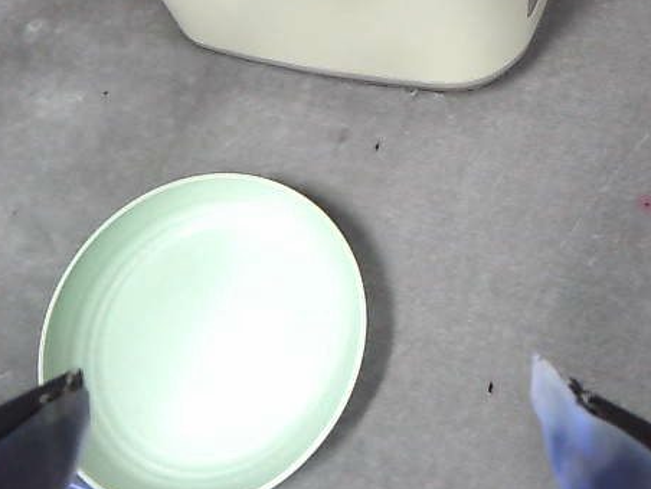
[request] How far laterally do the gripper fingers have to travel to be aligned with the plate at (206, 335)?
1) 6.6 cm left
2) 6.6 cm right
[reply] 1
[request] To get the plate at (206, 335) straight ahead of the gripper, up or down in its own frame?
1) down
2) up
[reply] 1
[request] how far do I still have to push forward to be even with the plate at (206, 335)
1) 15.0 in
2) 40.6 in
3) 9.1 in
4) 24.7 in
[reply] 3
